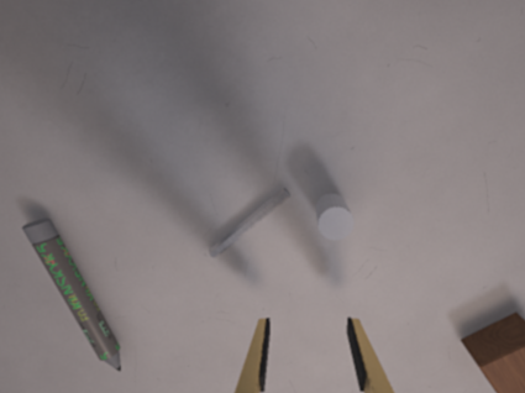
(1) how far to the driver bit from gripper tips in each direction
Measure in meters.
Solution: 0.031 m to the left / 0.051 m up / 0.019 m forward.
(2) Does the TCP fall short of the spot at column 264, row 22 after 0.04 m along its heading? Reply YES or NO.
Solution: NO.
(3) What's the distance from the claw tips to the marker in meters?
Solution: 0.133 m.
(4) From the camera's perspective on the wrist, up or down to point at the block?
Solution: Down.
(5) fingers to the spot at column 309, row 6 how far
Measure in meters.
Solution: 0.151 m.
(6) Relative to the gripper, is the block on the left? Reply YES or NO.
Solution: NO.
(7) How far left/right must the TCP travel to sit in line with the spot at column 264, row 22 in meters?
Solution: 0.020 m to the left.
